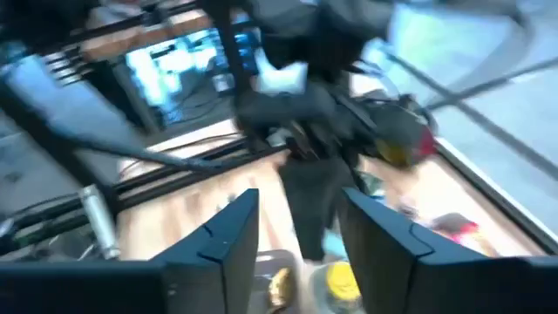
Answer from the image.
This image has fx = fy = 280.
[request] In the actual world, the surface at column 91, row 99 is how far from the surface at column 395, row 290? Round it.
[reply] 116 inches
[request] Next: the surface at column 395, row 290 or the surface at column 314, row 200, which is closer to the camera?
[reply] the surface at column 395, row 290
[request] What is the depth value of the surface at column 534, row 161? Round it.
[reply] 61 inches
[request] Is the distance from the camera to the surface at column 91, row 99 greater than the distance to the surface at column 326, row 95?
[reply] yes
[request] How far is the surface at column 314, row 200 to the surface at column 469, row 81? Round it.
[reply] 94 inches
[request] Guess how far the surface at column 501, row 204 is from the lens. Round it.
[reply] 21 inches
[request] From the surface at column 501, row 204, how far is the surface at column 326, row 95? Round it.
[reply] 21 inches
